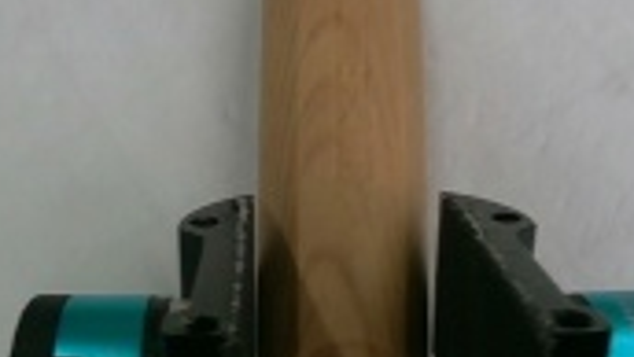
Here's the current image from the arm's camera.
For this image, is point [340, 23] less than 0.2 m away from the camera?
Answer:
yes
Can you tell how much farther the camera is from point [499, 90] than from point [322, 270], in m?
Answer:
about 0.036 m
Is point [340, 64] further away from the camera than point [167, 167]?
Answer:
no
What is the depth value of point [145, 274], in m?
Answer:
about 0.117 m
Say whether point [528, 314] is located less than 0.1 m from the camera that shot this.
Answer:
yes
